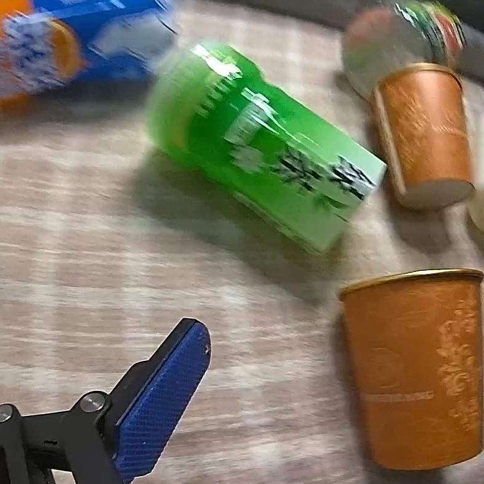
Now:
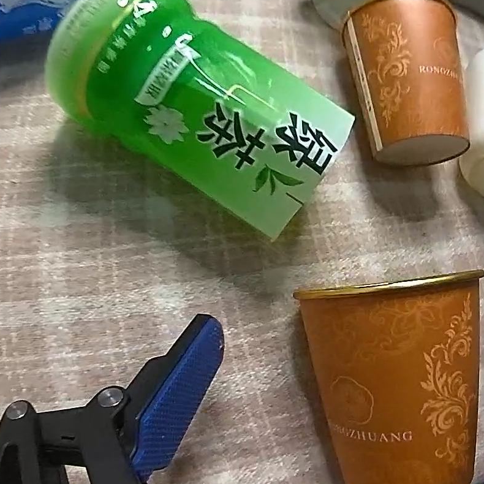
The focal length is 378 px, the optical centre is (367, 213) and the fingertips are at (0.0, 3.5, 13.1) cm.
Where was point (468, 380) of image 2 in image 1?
[475, 353]
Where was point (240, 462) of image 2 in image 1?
[283, 436]
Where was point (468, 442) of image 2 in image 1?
[477, 410]
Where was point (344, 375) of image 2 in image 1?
[377, 346]
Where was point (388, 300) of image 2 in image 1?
[411, 284]
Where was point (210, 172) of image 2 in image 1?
[278, 196]
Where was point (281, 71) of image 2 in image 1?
[330, 127]
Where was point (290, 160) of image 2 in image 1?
[341, 189]
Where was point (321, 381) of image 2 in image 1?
[358, 361]
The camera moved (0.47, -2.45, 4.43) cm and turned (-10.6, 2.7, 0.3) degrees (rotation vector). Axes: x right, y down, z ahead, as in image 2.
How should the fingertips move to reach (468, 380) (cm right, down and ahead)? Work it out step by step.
In image 1: (475, 353)
Lens distortion: noticeable, but triangulation still works here
With the camera's turn undone = (475, 353) rotated by (10.6, -2.7, -0.3) degrees = (452, 276)
Parallax in y = 276 - 380 = -104 px
Pixels from centre = 276 - 213 = 63 px
Depth = (focal length × move down - pixels from centre × move ahead) / parallax = (378 × (-2.45) - 63 × 4.43) / (-104) = (-926.1 - 279.09) / (-104) = -1205.19 / (-104) = 11.6 cm
Right of the camera ≈ 3.4 cm
Down from the camera ≈ 5.6 cm
Offset = (right, down, depth) - fingertips = (3.4, 5.6, 11.6) - (0.0, 3.5, 13.1) = (3.4, 2.1, -1.5) cm
Would the fingertips close on that exact spot? maybe
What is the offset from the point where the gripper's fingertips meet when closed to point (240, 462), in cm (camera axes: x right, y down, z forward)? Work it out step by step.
In image 1: (283, 436)
Lens distortion: too large to triangulate
Estimated depth ≈ 12.0 cm
Right of the camera ≈ -5.0 cm
Down from the camera ≈ 9.9 cm
Offset = (right, down, depth) - fingertips = (-5.0, 9.9, 12.0) - (0.0, 3.5, 13.1) = (-5.0, 6.4, -1.1) cm
Would the fingertips close on that exact spot? no
